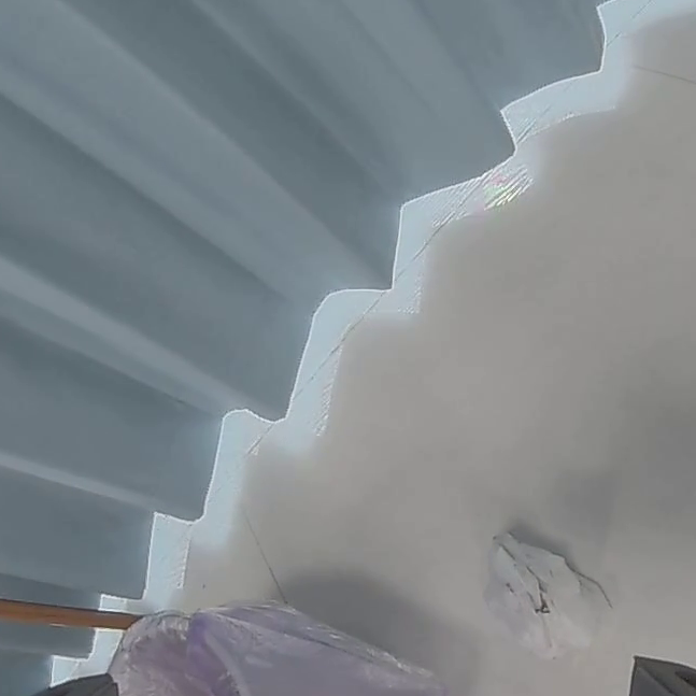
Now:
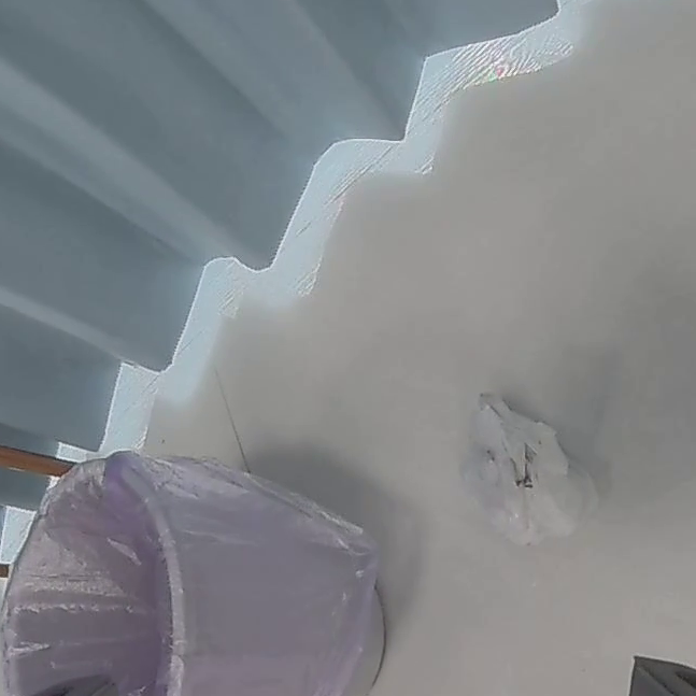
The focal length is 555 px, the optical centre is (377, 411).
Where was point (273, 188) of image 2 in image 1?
[279, 345]
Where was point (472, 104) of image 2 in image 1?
[450, 245]
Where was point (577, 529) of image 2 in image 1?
[596, 637]
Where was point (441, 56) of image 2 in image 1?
[415, 203]
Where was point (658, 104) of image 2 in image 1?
[618, 228]
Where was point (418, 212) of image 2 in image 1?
[414, 354]
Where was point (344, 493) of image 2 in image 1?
[381, 624]
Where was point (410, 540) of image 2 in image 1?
[447, 663]
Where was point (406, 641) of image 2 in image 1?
out of view
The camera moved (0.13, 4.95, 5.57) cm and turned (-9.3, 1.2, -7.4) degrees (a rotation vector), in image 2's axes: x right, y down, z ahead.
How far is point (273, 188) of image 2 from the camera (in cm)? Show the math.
Same point in image 1: (279, 345)
Lens distortion: too large to triangulate
Depth by eye ≈ 63.3 cm
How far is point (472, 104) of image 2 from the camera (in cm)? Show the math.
Same point in image 1: (450, 245)
Lens distortion: too large to triangulate
Depth by eye ≈ 60.8 cm
